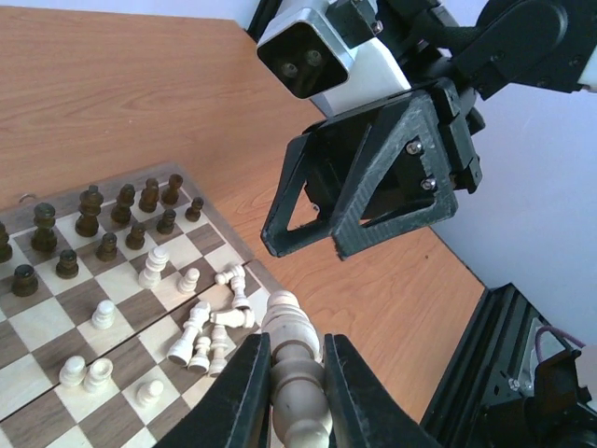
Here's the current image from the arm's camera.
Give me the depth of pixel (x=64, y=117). 0.400 m
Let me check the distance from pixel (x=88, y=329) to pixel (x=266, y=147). 0.355 m
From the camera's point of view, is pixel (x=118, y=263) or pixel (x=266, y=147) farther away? pixel (x=266, y=147)
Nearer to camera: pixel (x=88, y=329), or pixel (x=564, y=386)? pixel (x=88, y=329)
